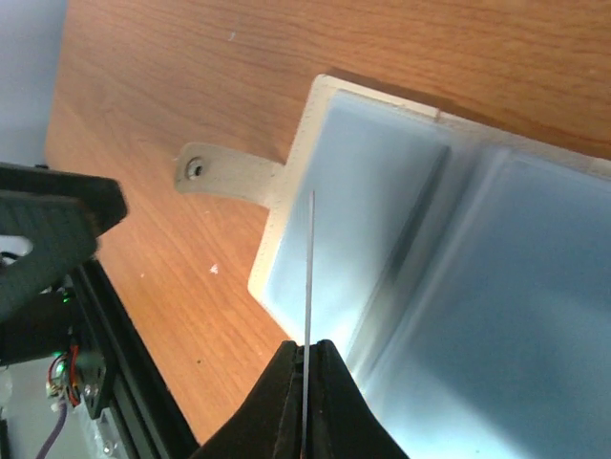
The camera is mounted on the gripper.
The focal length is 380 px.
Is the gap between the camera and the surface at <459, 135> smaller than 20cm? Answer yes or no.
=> Yes
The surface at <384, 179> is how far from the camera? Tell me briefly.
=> About 13.0cm.
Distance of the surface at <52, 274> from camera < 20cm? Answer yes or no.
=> Yes
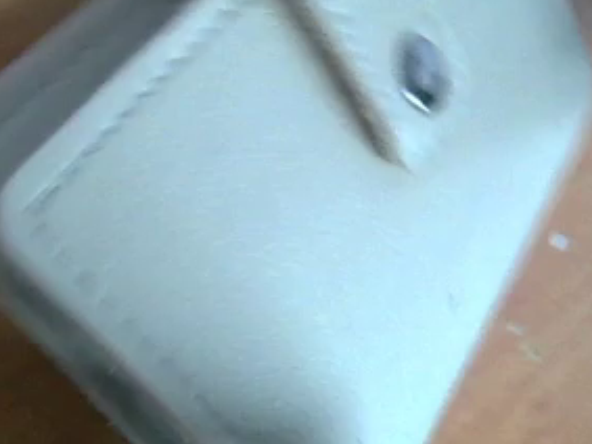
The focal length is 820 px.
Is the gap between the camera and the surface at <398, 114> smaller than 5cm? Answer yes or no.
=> No
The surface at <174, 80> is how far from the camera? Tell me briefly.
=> About 8.4cm.
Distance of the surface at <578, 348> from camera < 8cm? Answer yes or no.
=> No
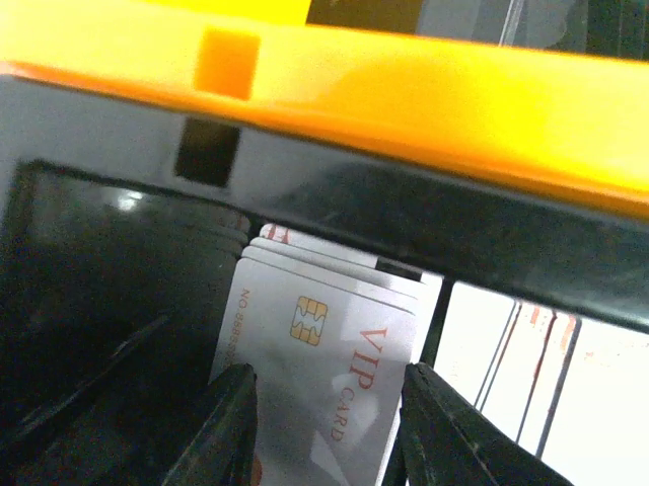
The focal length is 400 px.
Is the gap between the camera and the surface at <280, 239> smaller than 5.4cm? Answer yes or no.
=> No
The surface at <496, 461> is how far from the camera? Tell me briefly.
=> About 5.4cm.
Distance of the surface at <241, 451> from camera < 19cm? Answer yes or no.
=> Yes
